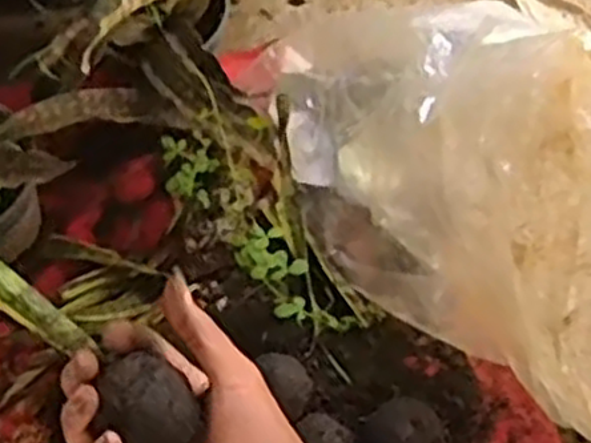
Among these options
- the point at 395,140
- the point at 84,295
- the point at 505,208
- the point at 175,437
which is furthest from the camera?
the point at 84,295

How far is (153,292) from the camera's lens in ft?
2.477

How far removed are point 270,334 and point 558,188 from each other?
286mm

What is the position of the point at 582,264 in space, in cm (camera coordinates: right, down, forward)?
(16.4, 2.5, 51.9)

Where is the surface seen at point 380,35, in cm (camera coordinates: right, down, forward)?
(6.8, -14.9, 73.2)

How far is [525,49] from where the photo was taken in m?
0.553

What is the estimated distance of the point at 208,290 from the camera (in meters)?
0.765

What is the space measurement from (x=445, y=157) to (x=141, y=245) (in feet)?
0.968

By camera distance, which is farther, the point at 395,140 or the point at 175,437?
the point at 395,140

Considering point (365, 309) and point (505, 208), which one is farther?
point (365, 309)

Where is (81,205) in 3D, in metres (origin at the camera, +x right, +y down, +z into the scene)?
(-0.190, -0.014, 0.798)

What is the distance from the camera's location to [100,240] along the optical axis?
820 mm

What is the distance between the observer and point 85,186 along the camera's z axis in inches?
31.36

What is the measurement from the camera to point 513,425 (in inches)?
27.89

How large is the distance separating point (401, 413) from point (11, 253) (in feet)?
1.139

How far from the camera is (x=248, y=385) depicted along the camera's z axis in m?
0.412

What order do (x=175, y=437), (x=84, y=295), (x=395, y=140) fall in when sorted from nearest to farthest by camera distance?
(x=175, y=437), (x=395, y=140), (x=84, y=295)

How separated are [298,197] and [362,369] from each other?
16.2 centimetres

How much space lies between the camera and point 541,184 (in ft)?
1.747

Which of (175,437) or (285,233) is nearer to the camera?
(175,437)

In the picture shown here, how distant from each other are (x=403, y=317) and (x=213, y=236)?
0.590ft

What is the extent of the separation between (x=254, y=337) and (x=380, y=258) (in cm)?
12.7

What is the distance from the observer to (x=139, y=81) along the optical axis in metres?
0.760
